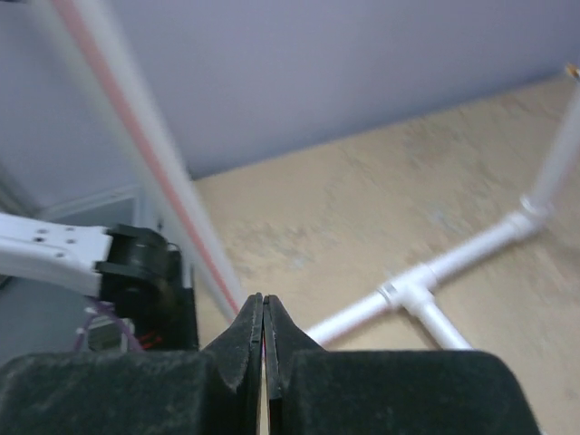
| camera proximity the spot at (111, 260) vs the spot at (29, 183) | The spot at (111, 260) |
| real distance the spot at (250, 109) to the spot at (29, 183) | 40.9 centimeters |
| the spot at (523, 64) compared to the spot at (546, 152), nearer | The spot at (546, 152) |
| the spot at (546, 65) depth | 74.0 centimeters |
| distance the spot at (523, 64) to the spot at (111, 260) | 75.6 centimeters |
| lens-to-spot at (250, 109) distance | 66.4 centimeters |
